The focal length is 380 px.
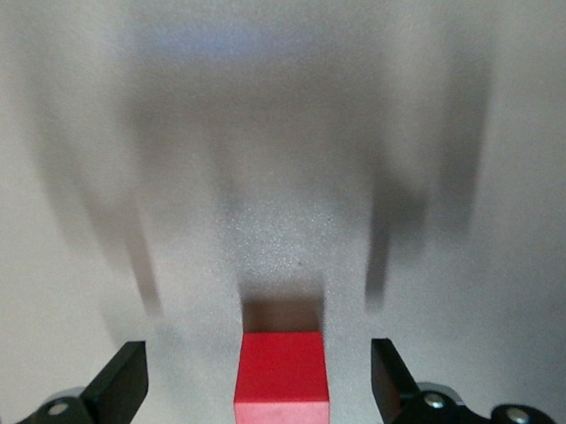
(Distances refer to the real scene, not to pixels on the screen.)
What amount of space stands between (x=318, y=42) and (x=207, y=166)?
5.5 cm

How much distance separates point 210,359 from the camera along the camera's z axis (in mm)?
177

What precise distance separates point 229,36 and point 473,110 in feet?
0.27

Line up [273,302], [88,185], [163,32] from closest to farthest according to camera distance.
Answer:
[163,32] → [88,185] → [273,302]

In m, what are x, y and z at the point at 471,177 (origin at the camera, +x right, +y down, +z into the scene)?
(0.068, -0.013, 0.136)

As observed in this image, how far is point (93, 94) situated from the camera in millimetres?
123

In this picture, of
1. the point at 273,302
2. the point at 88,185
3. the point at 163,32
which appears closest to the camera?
the point at 163,32

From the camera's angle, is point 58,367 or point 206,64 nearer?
point 206,64

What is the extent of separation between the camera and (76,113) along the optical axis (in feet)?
0.41

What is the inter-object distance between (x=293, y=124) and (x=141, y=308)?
102 millimetres

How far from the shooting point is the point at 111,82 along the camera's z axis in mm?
122

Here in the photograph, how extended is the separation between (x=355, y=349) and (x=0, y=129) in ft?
0.54

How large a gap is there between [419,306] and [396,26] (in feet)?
0.37

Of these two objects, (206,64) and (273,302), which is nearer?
(206,64)

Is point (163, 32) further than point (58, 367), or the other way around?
point (58, 367)

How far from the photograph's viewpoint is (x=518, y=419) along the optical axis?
0.09 meters

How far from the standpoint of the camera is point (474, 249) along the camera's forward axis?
15.0 centimetres

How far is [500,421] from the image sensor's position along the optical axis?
94 millimetres

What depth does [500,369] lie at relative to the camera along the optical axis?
18.1 cm

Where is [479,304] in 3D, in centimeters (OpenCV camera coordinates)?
(8.4, 4.0, 16.3)

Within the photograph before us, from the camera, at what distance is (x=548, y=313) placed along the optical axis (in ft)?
0.54

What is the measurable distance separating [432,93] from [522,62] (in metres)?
0.03

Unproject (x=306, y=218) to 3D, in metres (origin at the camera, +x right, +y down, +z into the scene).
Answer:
(0.009, 0.002, 0.144)
